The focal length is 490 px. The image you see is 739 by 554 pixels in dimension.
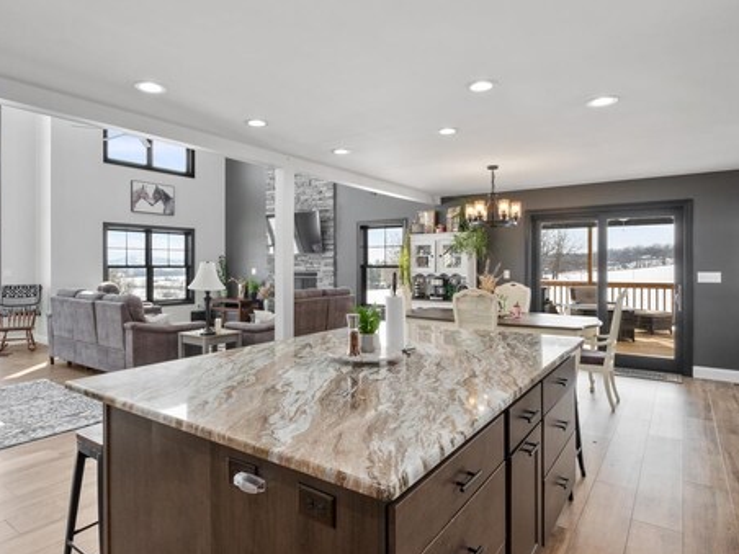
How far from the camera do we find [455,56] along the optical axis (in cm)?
253

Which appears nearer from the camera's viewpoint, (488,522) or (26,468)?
(488,522)

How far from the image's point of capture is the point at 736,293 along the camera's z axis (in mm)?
5601

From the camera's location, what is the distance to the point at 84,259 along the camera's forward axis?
8.02 meters

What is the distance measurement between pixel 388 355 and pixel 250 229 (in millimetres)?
8457

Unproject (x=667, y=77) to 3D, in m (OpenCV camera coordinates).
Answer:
(1.69, -1.14, 2.84)

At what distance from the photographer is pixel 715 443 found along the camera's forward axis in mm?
3733

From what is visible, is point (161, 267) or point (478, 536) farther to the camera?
point (161, 267)

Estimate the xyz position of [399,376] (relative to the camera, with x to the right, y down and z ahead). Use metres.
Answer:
(0.11, 0.38, 1.90)

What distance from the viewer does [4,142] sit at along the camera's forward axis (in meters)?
7.55

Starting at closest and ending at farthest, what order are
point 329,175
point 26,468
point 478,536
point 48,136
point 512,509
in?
1. point 478,536
2. point 512,509
3. point 26,468
4. point 329,175
5. point 48,136

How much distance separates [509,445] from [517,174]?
4.61 m

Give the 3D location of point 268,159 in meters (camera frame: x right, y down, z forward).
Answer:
(-0.95, -1.11, 4.51)

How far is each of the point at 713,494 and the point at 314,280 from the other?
676 centimetres

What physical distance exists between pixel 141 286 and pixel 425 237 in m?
5.56

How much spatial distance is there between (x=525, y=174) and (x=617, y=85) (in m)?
2.83

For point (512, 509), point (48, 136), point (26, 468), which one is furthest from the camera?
point (48, 136)

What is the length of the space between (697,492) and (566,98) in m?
2.49

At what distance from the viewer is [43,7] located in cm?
197

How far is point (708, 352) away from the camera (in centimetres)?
578

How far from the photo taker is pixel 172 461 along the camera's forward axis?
4.68ft

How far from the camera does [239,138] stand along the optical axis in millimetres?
4083

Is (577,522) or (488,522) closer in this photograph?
(488,522)
